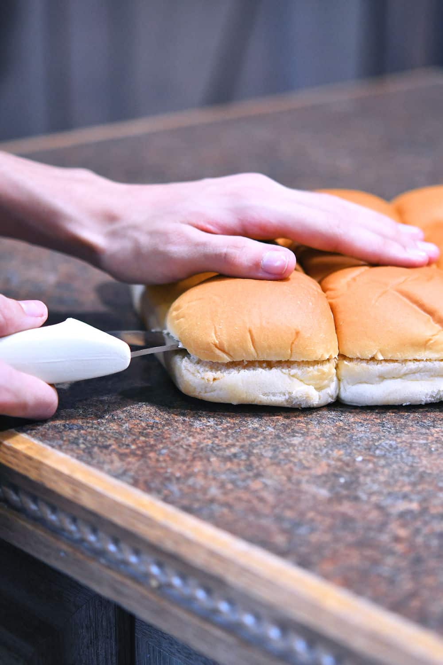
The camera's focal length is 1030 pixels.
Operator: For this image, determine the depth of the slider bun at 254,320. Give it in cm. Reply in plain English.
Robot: About 52.1 cm from the camera.
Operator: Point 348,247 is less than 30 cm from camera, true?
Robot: no
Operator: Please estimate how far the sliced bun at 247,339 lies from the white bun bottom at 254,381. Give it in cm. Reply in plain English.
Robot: Estimated: 2.3 cm.
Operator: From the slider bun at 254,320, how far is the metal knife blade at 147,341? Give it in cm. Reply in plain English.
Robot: Roughly 6.5 cm in a straight line.
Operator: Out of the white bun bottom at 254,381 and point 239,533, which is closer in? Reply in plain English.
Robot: Point 239,533 is nearer the lens.
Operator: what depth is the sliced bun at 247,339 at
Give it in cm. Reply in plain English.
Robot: Maybe 51.8 cm.
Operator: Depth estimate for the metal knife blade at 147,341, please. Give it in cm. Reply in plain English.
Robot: Around 55.3 cm.
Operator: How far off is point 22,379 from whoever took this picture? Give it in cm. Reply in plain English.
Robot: About 49.6 cm from the camera.
